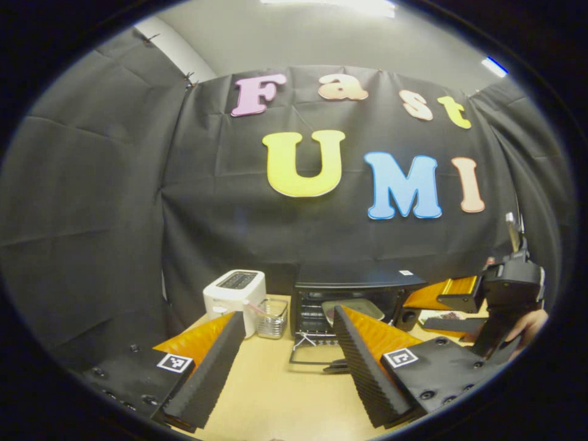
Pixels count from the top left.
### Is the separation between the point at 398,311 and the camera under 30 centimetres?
No

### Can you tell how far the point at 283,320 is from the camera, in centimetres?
The camera is 50.4 centimetres from the point at 283,320.

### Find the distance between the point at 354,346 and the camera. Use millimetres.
That's 83 millimetres.

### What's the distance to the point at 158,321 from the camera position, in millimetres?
630 millimetres, roughly.

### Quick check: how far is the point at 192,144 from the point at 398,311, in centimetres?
About 114.6 centimetres.

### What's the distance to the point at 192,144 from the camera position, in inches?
It's roughly 32.5 inches from the lens.

